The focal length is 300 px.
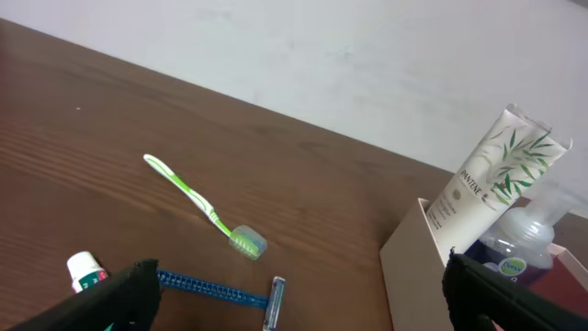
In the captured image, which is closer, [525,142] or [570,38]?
[525,142]

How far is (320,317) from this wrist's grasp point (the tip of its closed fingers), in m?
0.203

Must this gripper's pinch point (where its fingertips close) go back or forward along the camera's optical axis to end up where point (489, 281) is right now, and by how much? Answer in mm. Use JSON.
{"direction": "back", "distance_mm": 21}

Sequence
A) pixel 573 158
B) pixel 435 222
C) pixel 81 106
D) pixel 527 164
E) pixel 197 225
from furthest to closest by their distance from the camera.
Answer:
1. pixel 573 158
2. pixel 81 106
3. pixel 197 225
4. pixel 435 222
5. pixel 527 164

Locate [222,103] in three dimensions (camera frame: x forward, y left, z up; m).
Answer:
(0.555, 0.137, 0.117)

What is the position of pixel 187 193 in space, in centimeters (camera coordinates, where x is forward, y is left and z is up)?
(32.8, 11.9, -3.0)

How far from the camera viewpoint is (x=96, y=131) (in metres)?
0.372

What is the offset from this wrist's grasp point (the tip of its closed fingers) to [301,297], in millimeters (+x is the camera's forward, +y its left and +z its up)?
(183, -6, -89)

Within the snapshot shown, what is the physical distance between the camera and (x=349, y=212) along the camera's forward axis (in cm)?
41.1

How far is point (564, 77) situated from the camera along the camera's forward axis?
1.767 ft

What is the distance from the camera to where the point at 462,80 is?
552 millimetres

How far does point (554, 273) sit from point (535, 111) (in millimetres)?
378

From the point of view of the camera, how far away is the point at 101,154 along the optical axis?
343 mm

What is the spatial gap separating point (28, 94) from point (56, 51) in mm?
166

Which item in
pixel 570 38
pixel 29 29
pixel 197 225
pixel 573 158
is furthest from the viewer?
pixel 573 158

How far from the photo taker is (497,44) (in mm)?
517

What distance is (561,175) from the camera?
646 millimetres

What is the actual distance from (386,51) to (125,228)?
48.9 cm

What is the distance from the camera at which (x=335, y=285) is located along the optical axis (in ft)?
0.993

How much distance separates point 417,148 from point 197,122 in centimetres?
44.5

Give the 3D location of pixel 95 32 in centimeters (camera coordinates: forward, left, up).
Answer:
(54.7, 37.3, 24.7)

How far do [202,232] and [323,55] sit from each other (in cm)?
39.0

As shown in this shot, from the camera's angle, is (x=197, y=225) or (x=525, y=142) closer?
(x=525, y=142)

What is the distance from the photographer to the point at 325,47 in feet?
1.762

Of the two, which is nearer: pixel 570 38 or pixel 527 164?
pixel 527 164

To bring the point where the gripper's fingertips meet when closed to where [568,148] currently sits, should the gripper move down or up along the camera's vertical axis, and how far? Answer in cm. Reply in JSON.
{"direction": "up", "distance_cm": 4.6}

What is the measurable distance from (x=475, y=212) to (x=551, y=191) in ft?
0.280
